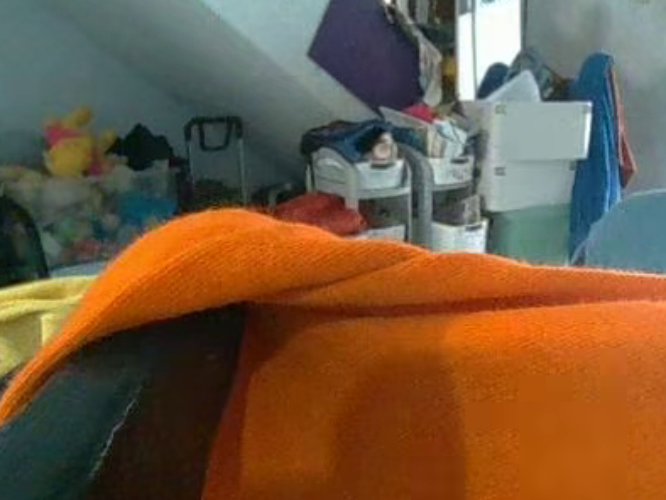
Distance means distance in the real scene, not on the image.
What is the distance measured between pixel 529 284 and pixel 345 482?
0.037 m

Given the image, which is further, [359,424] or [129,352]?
[359,424]

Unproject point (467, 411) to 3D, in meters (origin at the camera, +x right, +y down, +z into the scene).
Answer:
(0.017, 0.021, 0.087)

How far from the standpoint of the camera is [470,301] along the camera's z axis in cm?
8.9

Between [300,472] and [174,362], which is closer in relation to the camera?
[174,362]

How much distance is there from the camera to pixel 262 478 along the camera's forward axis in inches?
3.80

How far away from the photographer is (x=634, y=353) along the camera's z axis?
7.7 cm

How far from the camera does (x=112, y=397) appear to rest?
0.217 feet

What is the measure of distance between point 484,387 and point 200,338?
36mm

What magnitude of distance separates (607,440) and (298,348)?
0.142 ft

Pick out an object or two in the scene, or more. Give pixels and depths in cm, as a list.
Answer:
- orange fabric [546,487]: 8.1 cm

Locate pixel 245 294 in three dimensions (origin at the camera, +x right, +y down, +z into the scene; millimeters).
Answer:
(-10, 5, 83)

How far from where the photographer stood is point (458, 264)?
0.087 m

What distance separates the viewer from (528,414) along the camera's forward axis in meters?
0.083

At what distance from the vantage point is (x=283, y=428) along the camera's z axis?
9.7 centimetres

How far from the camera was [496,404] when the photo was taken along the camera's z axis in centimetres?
8.5
